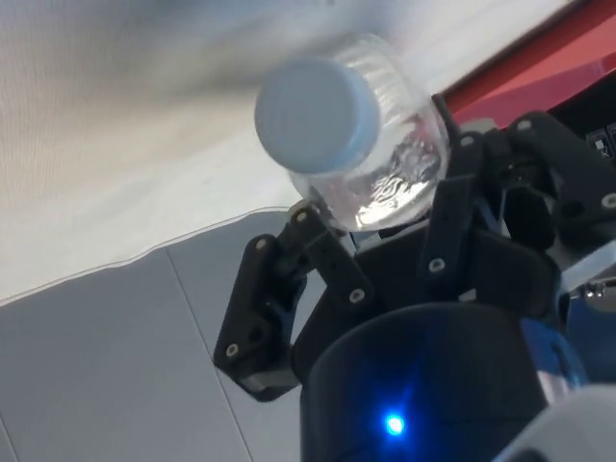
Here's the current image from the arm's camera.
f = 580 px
[request] Which of the two, the spot at pixel 455,69 or the spot at pixel 252,366, is further from the camera?
[reply] the spot at pixel 455,69
[request] How far off is the spot at pixel 97,417 from the spot at pixel 98,319?
[reply] approximately 17.7 cm
[request] Please estimate how far the spot at pixel 75,89 lies from the spot at pixel 252,366.
[reply] approximately 9.2 cm
[request] I want to know how far the spot at pixel 98,319 is from the camera.
[reply] approximately 110.7 cm
